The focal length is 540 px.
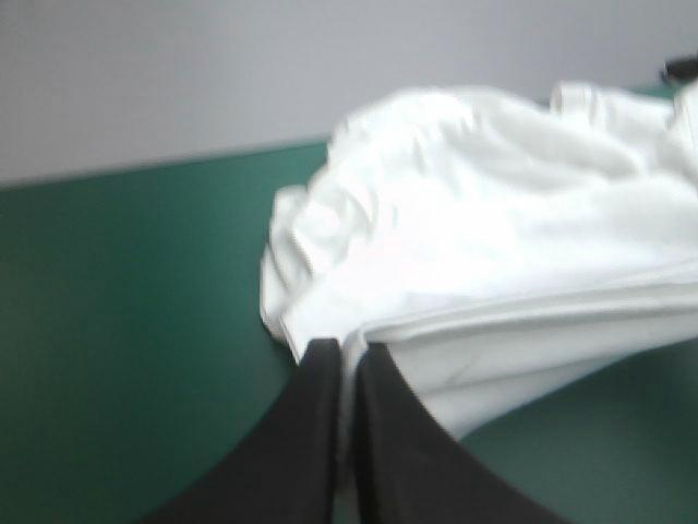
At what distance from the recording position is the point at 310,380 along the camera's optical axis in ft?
0.31

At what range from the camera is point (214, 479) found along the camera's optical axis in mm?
67

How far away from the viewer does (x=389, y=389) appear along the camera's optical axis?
92 mm

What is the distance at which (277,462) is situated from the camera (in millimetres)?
71

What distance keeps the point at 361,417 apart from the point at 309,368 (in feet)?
0.04

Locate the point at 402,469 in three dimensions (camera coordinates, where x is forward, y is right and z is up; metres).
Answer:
(0.069, 0.007, -0.030)

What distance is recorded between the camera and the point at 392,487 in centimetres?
6.5

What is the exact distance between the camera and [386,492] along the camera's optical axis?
64mm

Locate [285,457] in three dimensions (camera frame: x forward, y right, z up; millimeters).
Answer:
(73, -8, -30)

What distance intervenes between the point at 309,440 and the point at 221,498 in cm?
1.7

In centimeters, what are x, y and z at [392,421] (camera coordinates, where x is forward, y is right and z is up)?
(8.2, 0.7, -2.8)

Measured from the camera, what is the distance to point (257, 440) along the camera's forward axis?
0.253 ft

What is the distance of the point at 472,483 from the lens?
67 mm

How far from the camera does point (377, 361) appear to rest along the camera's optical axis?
0.10 metres
